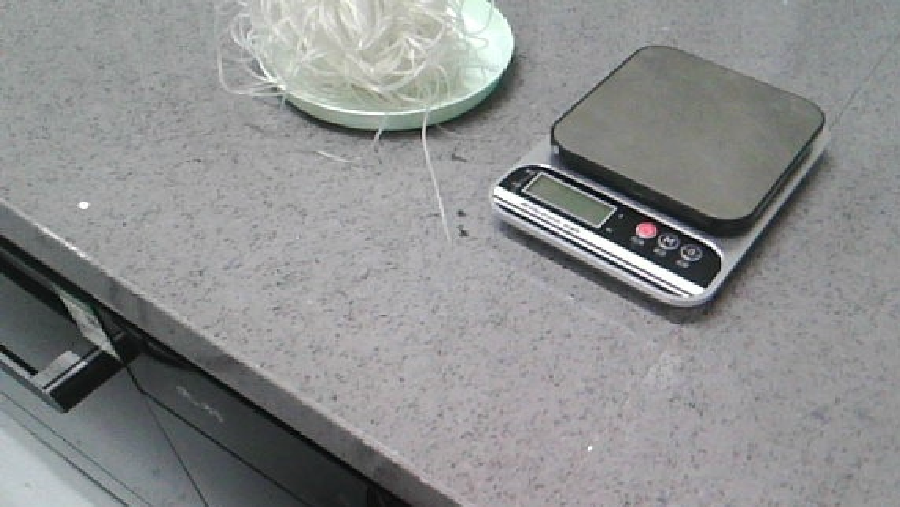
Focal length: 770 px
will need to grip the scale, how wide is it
approximately 14.3 centimeters
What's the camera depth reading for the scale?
approximately 45.3 centimeters
